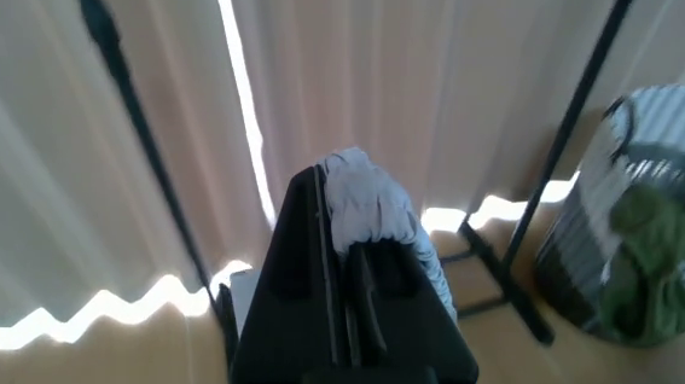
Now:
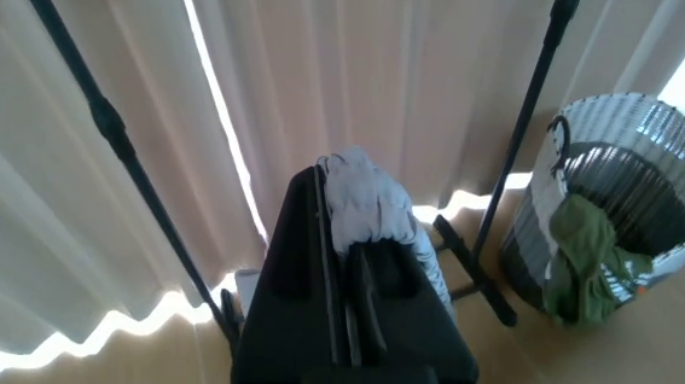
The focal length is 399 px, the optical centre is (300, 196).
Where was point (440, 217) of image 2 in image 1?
[465, 224]
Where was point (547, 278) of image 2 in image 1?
[604, 281]
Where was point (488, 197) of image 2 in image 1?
[523, 204]
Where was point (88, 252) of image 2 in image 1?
[80, 215]
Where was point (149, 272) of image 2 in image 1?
[145, 253]
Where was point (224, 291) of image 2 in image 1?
[222, 286]
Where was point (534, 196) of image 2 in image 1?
[583, 194]
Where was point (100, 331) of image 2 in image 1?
[88, 311]
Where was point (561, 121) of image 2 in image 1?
[623, 103]
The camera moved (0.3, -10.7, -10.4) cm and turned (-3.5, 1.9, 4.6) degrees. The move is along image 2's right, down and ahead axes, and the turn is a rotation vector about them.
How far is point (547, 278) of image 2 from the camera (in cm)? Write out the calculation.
Match in image 1: (604, 281)
Lens distortion: small
Corrected for the turn = (604, 281) rotated by (3.5, -1.9, -4.6) degrees = (586, 231)
Shift in y = 231 − 278 = -47 px
Pixels from centre = 231 − 196 = 35 px
Depth = (focal length × move down − pixels from centre × move ahead) ÷ shift = (399 × (-10.7) − 35 × (-10.4)) ÷ (-47) = (-4269.3 − (-364)) ÷ (-47) = -3905.3 ÷ (-47) = 83.1 cm
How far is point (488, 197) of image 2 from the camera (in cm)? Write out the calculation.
Match in image 1: (523, 204)
Lens distortion: small
Corrected for the turn = (523, 204) rotated by (3.5, -1.9, -4.6) degrees = (505, 163)
Shift in y = 163 − 197 = -34 px
Pixels from centre = 163 − 196 = -33 px
Depth = (focal length × move down − pixels from centre × move ahead) ÷ shift = (399 × (-10.7) − (-33) × (-10.4)) ÷ (-34) = (-4269.3 − 343.2) ÷ (-34) = -4612.5 ÷ (-34) = 135.7 cm
